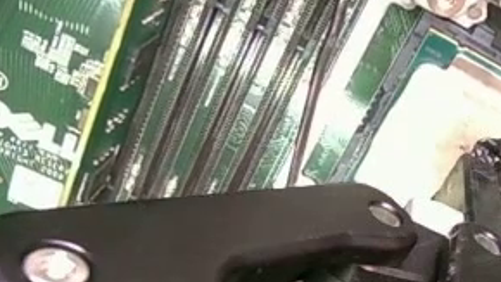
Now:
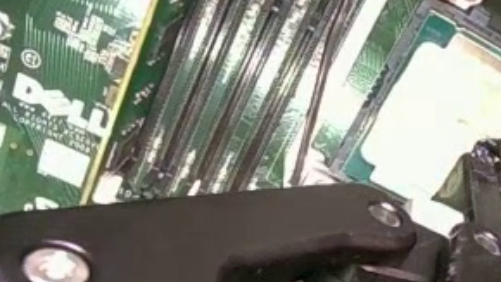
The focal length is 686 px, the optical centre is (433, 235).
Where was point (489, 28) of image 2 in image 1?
[494, 48]
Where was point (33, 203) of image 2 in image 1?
hidden
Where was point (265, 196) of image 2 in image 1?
on the gripper
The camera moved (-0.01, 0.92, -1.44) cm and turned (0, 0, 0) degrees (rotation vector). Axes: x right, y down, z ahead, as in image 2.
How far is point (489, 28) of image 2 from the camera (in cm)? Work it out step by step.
Same point in image 1: (494, 48)
Lens distortion: small
Without the rotation = (494, 48) rotated by (0, 0, 0) degrees = (494, 48)
Shift in y = 48 - 28 = 20 px
Pixels from centre = 48 - 235 = -187 px
Depth = (focal length * move down - pixels from centre * move ahead) / shift = (686 * 0.92 - (-187) * (-1.44)) / 20 = (631.12 - 269.28) / 20 = 361.84 / 20 = 18.1 cm
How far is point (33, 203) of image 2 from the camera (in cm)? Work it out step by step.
Same point in image 1: hidden, so can't triangulate
Depth ~ 21.0 cm
